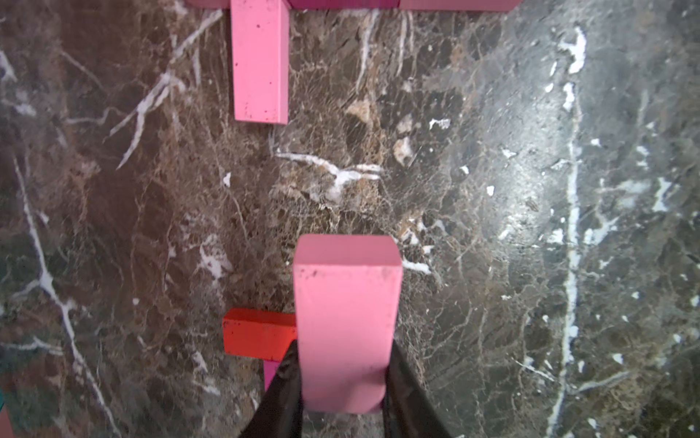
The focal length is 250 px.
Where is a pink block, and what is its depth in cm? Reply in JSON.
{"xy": [348, 271], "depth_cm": 6.1}
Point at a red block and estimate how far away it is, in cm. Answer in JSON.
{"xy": [259, 333], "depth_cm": 18.3}
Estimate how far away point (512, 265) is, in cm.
16.3
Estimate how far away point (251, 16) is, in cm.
13.5
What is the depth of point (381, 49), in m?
0.143
